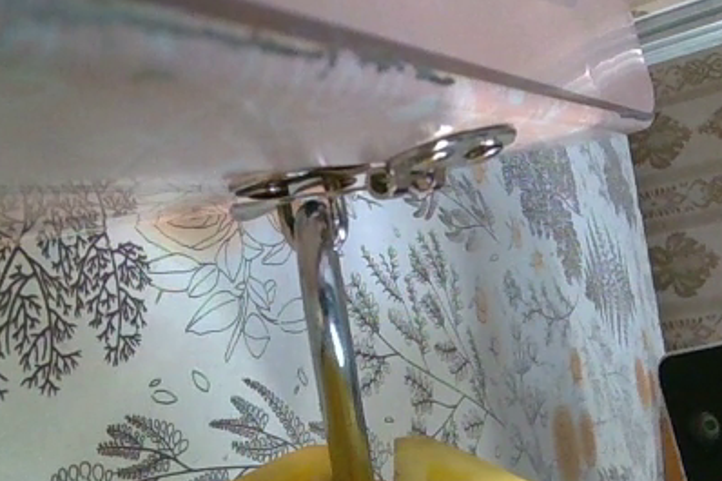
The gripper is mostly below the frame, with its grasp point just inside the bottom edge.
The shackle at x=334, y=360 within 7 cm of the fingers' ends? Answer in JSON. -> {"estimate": true}
